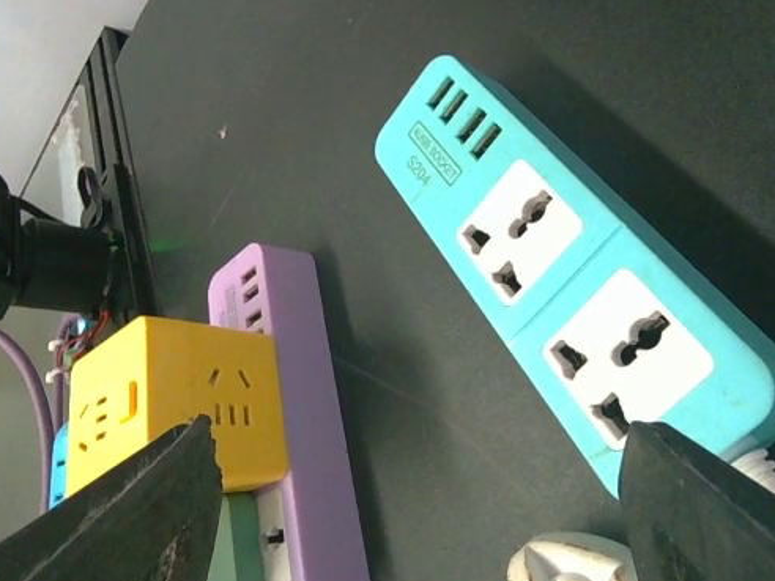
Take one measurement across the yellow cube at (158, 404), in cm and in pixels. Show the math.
Actual span ≈ 8.0 cm
Opposite edges: (70, 406), (281, 402)
Span in the image = √((281 - 70)² + (406 - 402)²) = 211 px
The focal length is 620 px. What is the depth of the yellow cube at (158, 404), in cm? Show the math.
Distance from the camera = focal length × actual span / span in the image = 620 × 8.0 / 211 = 23.5 cm
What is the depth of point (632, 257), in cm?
15.8
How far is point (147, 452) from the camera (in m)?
0.08
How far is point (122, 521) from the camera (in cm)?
7.1
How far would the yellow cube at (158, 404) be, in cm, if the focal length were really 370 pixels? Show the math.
Distance from the camera = focal length × actual span / span in the image = 370 × 8.0 / 211 = 14.0 cm
